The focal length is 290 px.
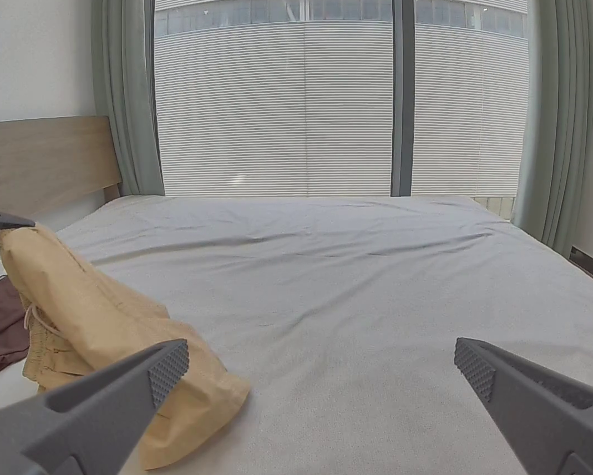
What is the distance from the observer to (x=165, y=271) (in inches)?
30.65

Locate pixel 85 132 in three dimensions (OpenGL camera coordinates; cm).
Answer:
(-109.7, 49.6, -123.2)

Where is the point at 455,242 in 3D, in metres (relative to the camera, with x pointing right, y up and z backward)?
(0.521, -0.028, -0.867)

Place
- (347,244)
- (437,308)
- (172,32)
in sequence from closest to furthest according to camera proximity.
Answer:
1. (437,308)
2. (347,244)
3. (172,32)

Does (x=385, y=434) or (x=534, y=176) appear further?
(x=534, y=176)

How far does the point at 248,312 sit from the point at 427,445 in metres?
0.417

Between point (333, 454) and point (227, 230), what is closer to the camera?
point (333, 454)

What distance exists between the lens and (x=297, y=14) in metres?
1.251

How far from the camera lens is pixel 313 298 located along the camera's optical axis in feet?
2.132

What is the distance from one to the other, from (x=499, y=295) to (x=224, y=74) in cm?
157.7

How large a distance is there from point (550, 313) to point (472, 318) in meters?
0.192

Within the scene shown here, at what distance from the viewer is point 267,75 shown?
138.7 centimetres

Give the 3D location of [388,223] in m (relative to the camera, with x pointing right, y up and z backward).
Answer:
(0.347, 0.047, -1.054)

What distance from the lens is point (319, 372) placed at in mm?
455

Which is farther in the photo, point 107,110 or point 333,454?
point 107,110

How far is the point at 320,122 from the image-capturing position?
4.802ft

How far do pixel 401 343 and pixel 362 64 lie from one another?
4.580ft

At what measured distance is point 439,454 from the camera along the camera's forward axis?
0.964 ft

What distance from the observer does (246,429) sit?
1.208 feet

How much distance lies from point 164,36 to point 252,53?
0.557 metres

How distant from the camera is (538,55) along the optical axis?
38.46 inches

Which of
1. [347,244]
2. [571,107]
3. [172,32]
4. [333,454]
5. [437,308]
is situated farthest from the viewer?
[172,32]

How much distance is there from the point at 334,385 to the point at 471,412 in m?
0.206
